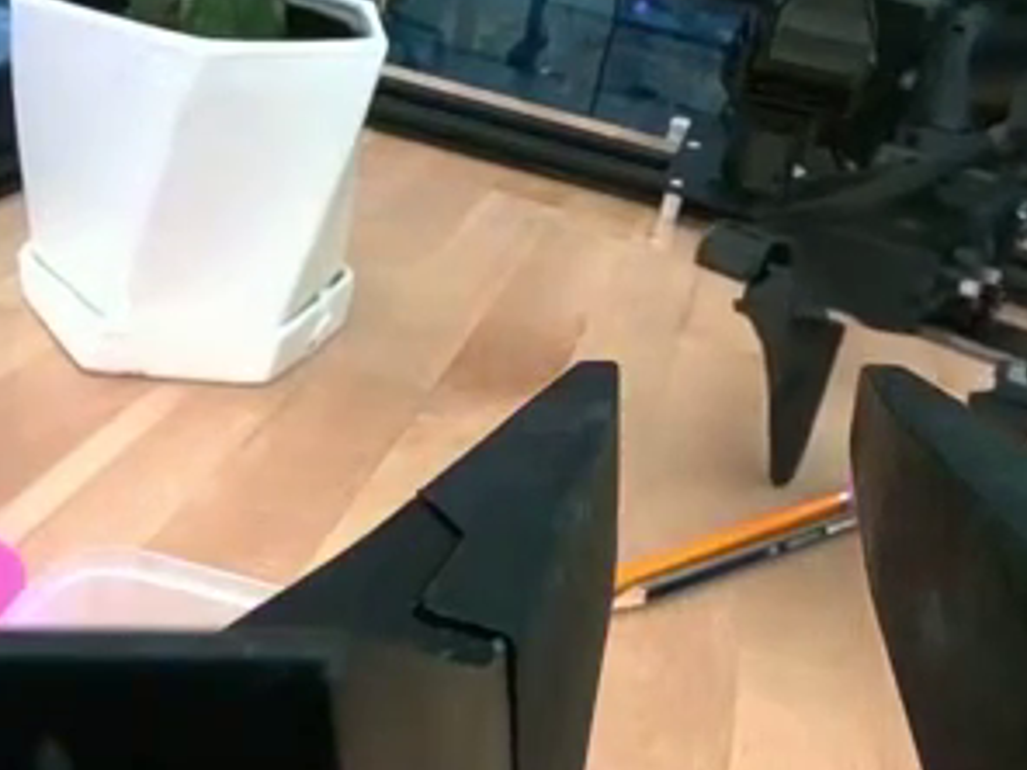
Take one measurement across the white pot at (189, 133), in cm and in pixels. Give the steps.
Physical span ≈ 11.8 cm
Edge pixels: (23, 155), (347, 196)
Apparent span = √((347 − 23)² + (196 − 155)²) = 327 px
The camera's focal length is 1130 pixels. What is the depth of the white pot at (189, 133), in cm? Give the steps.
Distance from the camera = focal length × physical span / apparent span = 1130 × 11.8 / 327 = 40.8 cm
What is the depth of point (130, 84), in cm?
38.0
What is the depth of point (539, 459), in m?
0.08
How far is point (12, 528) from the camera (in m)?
0.34
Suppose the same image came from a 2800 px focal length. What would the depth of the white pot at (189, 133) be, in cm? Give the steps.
Distance from the camera = focal length × physical span / apparent span = 2800 × 11.8 / 327 = 101.0 cm
